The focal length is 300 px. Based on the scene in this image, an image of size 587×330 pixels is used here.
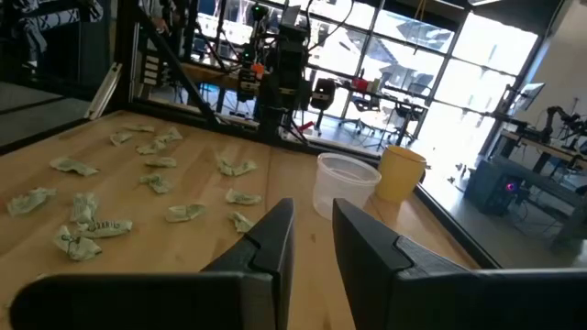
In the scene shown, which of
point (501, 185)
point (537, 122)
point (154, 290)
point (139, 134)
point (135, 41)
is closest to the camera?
point (154, 290)

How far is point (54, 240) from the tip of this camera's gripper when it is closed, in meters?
0.294

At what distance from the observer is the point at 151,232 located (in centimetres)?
34.7

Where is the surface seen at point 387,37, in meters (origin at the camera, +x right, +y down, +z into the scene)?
(1.323, -1.737, 4.100)

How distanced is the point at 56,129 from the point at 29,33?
341 mm

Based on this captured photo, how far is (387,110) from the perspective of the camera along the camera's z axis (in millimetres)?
4288

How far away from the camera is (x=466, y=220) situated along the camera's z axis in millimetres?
2837

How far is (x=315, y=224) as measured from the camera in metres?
0.460

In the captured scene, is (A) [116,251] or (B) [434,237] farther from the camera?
(B) [434,237]

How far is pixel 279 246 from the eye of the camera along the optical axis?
0.230 ft

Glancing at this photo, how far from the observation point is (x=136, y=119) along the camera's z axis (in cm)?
68.5

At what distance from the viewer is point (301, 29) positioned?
1.888 ft

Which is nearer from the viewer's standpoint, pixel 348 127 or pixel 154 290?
pixel 154 290

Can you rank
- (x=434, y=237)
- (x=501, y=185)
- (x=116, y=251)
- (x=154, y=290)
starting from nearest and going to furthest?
1. (x=154, y=290)
2. (x=116, y=251)
3. (x=434, y=237)
4. (x=501, y=185)

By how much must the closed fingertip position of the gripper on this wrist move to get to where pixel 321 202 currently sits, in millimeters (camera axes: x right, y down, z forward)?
(38, 44, 374)

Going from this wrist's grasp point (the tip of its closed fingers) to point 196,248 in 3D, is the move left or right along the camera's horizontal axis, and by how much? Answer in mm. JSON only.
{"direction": "left", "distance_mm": 119}

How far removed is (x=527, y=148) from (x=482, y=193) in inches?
34.94

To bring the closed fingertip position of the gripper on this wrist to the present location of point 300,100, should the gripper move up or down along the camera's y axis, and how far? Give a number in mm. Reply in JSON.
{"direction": "up", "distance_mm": 136}

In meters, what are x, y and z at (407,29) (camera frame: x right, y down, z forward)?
(1.585, -1.820, 4.053)

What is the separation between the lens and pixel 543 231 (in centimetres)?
291.3

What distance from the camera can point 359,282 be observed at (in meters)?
0.081

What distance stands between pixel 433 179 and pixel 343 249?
13.541 ft

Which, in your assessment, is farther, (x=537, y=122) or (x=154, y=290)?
(x=537, y=122)

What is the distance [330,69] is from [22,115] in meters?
4.054

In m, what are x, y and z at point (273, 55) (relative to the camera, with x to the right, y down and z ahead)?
(-0.033, -0.204, 0.566)

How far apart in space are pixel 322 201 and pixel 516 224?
350.6cm

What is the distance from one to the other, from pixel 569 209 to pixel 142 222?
3.786 metres
